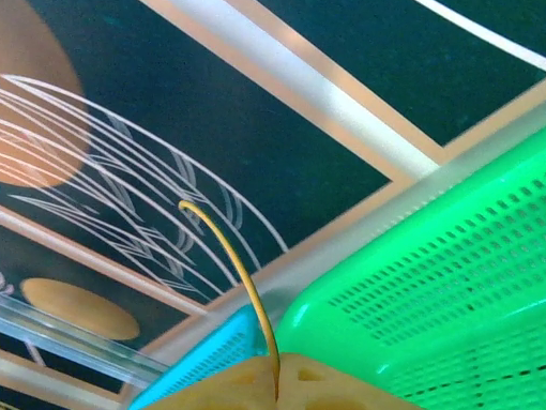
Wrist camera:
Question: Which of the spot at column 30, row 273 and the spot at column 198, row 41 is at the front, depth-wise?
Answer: The spot at column 198, row 41

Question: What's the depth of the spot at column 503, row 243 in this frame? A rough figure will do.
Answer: Roughly 0.26 m

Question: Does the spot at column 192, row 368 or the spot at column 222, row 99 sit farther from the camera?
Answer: The spot at column 192, row 368

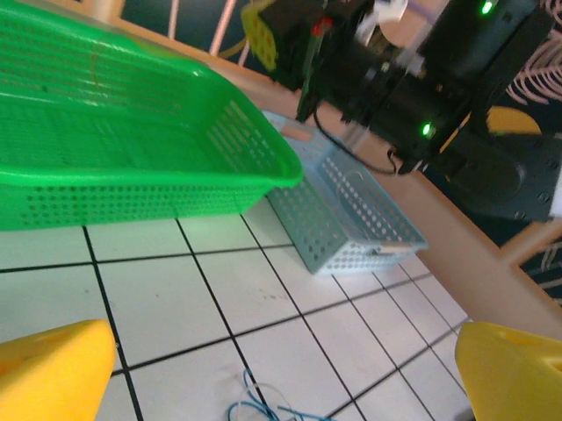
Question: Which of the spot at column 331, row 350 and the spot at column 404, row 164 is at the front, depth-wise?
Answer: The spot at column 404, row 164

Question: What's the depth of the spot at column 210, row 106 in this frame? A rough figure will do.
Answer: Roughly 0.54 m

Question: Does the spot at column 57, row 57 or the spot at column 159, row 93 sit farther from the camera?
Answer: The spot at column 159, row 93

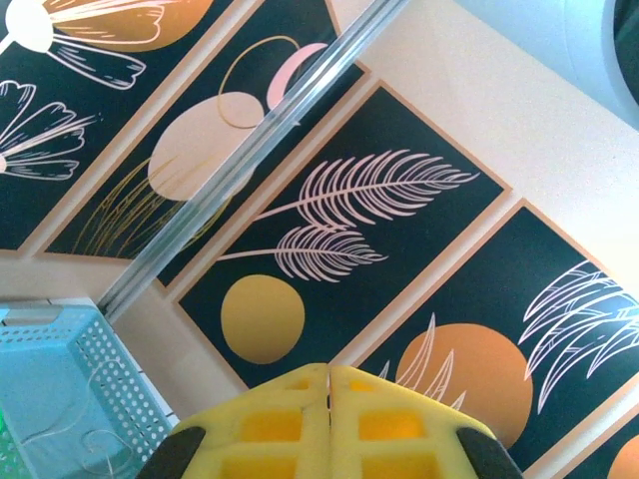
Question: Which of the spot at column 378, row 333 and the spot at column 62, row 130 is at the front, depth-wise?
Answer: The spot at column 62, row 130

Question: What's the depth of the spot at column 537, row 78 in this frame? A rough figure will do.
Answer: Roughly 0.69 m

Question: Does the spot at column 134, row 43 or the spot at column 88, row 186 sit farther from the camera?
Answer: The spot at column 88, row 186

